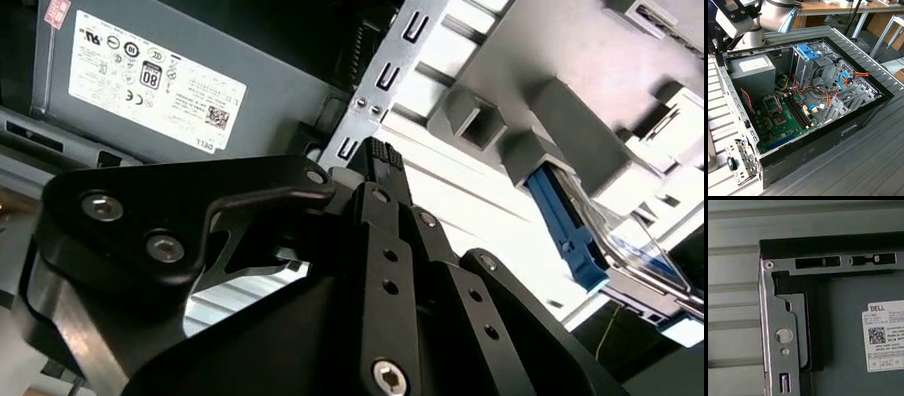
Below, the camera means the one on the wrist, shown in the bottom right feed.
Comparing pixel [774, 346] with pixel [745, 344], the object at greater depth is pixel [745, 344].
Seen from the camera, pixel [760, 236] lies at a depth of 377 millimeters.
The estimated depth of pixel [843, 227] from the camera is 389 millimeters.
